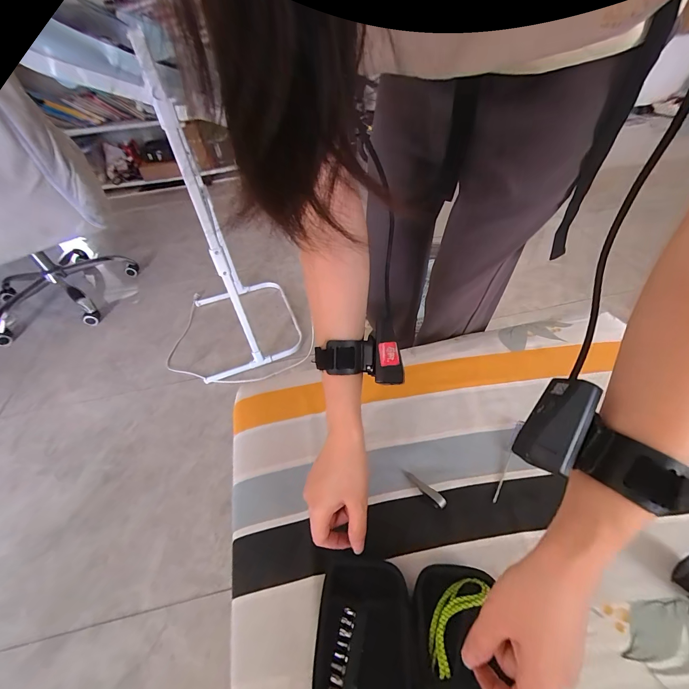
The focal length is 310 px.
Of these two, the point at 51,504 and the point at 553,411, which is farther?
the point at 51,504

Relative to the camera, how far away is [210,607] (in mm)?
641

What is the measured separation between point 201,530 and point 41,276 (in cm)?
115.3

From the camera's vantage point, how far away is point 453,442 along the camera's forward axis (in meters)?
0.44

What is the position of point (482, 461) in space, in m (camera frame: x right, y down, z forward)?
(0.184, 0.156, 0.417)

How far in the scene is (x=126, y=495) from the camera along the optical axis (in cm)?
75.9

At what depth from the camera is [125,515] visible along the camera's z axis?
734mm

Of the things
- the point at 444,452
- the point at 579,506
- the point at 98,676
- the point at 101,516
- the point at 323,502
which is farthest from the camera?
the point at 101,516

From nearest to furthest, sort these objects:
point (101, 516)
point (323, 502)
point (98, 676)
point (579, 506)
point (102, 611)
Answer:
point (579, 506), point (323, 502), point (98, 676), point (102, 611), point (101, 516)

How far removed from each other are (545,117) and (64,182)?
1220 mm

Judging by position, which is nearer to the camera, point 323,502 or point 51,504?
point 323,502

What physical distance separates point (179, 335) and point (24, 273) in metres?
0.55

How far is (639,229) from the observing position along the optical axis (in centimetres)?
175.5

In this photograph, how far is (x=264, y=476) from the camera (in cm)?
43.4

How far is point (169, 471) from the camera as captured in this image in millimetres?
803

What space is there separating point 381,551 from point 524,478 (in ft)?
0.66

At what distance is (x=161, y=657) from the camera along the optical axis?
1.932 feet

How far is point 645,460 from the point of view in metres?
0.20

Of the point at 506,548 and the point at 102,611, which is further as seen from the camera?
the point at 102,611

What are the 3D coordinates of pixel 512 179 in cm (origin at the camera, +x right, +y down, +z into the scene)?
(21.8, -21.4, 40.8)

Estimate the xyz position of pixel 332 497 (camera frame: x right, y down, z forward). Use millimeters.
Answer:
(-12, 153, 313)

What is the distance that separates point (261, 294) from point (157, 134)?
61.35 inches

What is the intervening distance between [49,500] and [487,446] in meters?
1.01
